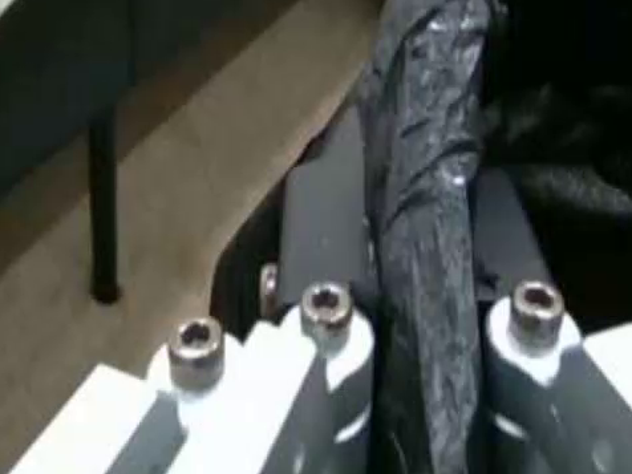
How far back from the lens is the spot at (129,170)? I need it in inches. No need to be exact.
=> 31 in
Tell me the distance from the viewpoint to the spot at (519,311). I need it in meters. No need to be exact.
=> 0.09 m
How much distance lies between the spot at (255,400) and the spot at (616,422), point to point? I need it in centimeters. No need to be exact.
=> 4 cm
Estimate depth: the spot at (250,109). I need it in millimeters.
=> 920 mm
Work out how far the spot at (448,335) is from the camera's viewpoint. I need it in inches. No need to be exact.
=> 4 in
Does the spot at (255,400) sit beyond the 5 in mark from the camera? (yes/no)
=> no
